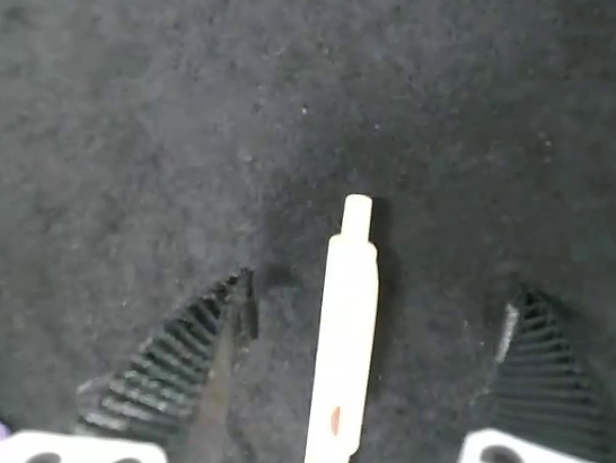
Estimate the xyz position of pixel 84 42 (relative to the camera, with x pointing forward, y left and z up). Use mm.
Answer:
(125, 56, 47)

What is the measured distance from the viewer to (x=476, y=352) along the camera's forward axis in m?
0.13

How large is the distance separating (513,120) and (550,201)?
0.80 inches

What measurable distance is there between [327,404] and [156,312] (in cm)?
5.3

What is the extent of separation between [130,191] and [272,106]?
4.5cm

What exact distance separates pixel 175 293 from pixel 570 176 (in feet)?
0.34

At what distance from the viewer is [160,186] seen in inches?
5.21

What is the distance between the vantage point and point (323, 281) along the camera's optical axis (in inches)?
5.19

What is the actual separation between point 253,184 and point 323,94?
0.03 metres

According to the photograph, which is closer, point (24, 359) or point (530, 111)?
point (530, 111)

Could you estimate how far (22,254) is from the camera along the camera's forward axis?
0.15m

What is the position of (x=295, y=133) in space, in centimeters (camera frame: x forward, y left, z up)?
(12.3, 0.3, 2.4)

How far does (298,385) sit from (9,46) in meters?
0.12

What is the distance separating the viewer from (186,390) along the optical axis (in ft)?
0.30

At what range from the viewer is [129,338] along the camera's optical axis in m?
0.15

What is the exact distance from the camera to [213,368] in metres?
0.10

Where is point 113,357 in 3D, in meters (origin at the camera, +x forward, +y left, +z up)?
(0.150, 0.057, -0.037)

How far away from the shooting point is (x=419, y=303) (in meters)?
0.13

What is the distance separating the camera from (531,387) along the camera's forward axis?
0.09 meters
